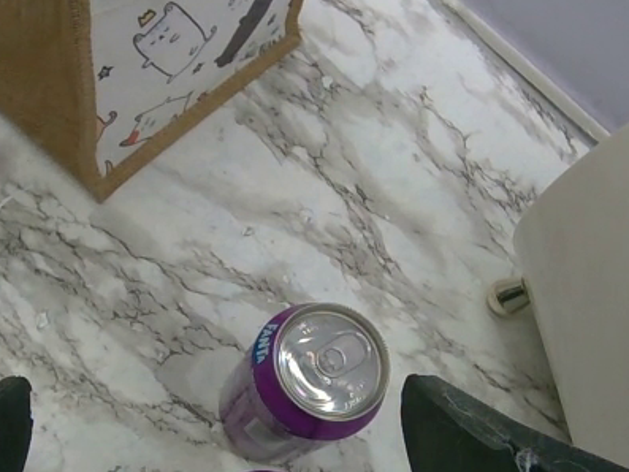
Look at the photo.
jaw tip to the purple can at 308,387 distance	12.6 centimeters
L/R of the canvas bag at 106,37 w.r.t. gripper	Left
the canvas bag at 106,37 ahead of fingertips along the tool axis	21.1 centimeters
